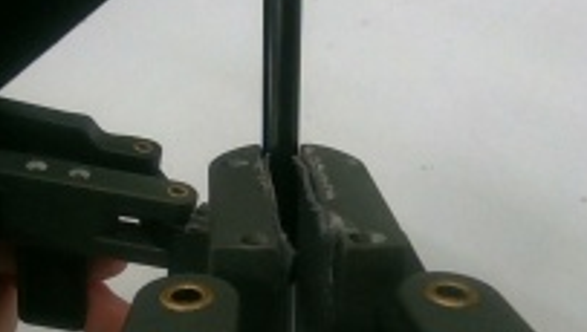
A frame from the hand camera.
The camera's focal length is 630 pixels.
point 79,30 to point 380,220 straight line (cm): 42.8
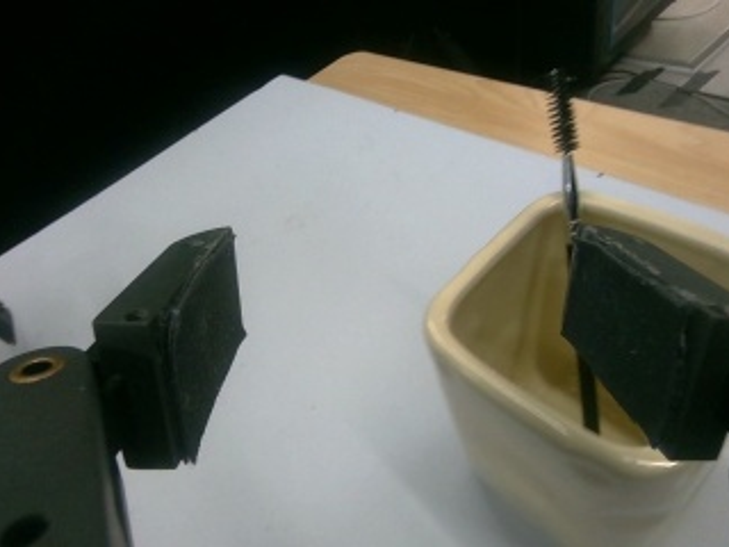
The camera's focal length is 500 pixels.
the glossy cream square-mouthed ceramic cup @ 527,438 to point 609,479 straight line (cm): 2.1
